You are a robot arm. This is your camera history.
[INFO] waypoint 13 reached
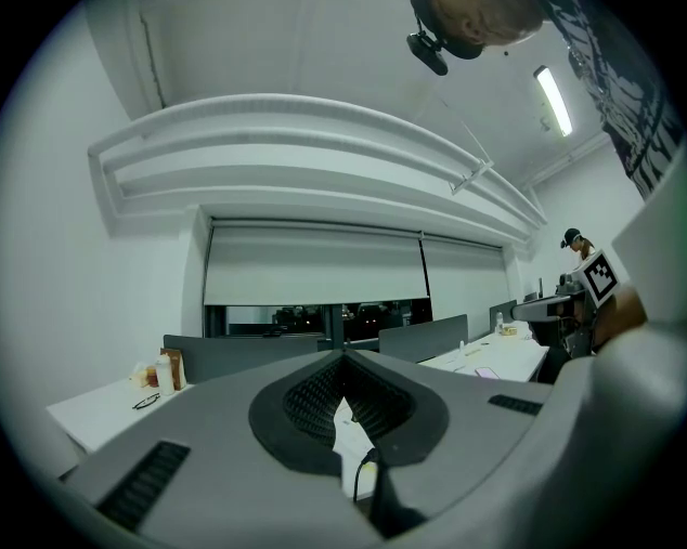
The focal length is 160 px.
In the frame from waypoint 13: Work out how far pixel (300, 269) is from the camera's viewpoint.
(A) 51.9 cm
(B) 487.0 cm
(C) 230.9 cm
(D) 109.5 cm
(D)
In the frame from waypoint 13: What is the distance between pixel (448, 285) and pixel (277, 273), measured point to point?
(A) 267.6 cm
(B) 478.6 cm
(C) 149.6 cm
(C)
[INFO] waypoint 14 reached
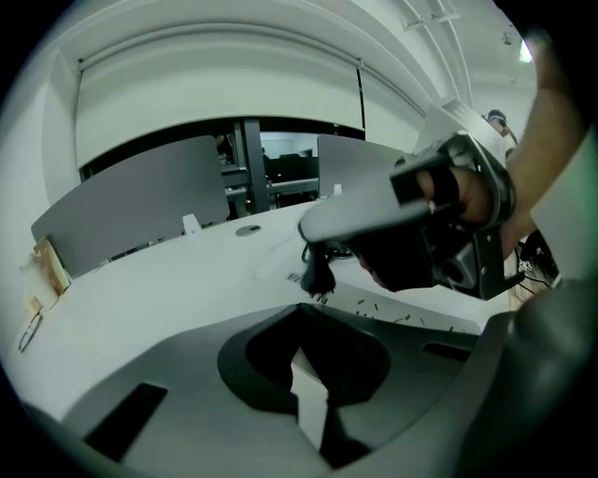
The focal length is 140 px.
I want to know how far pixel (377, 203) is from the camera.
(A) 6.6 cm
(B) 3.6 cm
(A)
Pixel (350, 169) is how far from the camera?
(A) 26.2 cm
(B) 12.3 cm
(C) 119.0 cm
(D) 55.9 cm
(D)
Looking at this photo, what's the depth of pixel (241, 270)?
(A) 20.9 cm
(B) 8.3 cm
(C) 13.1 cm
(A)
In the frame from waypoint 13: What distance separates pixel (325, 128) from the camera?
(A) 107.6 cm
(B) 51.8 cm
(A)
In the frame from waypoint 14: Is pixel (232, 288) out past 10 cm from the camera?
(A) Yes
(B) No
(A)
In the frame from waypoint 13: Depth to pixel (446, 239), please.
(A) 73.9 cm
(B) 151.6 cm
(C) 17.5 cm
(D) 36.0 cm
(B)
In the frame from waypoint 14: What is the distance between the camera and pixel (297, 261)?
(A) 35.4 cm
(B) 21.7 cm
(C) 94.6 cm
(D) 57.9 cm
(B)
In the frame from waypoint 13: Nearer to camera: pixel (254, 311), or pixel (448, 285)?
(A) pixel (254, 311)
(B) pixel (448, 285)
(A)
